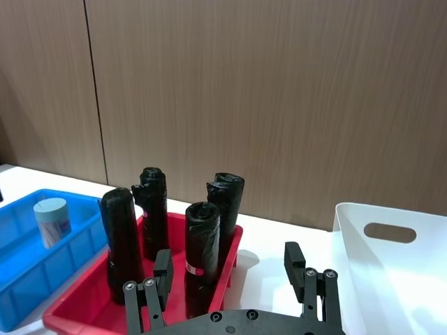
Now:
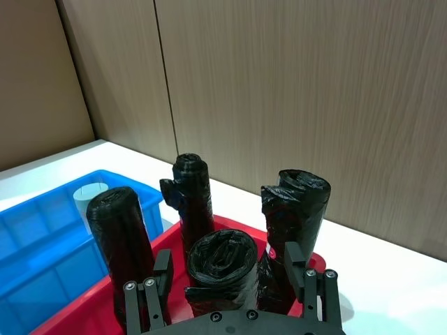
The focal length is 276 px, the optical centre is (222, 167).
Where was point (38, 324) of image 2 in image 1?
[26, 314]
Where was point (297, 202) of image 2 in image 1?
[228, 188]
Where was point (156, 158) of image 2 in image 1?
[81, 179]
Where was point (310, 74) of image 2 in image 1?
[220, 113]
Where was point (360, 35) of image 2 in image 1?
[249, 93]
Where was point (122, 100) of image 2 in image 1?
[42, 125]
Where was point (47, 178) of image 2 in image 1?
out of view
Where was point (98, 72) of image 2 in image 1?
[11, 98]
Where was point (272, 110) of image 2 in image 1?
[194, 137]
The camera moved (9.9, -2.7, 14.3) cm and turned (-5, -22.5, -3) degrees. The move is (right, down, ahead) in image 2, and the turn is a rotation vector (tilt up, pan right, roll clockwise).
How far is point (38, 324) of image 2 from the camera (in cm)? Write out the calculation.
In image 1: (26, 314)
Lens distortion: small
Without the rotation = (26, 314) rotated by (5, 22.5, 3) degrees = (158, 258)
Disparity in x = 158 - 38 = 120 px
Pixels from centre = 158 - 222 = -64 px
Depth = (focal length × move right - pixels from centre × move ahead) / disparity = (276 × 9.9 - (-64) × 14.3) / 120 = (2732.4 - (-915.2)) / 120 = 3647.6 / 120 = 30.4 cm
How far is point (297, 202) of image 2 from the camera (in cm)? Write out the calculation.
In image 1: (228, 188)
Lens distortion: small
Without the rotation = (228, 188) rotated by (5, 22.5, 3) degrees = (343, 168)
Disparity in x = 343 - 297 = 46 px
Pixels from centre = 343 - 222 = 121 px
Depth = (focal length × move right - pixels from centre × move ahead) / disparity = (276 × 9.9 - 121 × 14.3) / 46 = (2732.4 - 1730.3) / 46 = 1002.1 / 46 = 21.8 cm
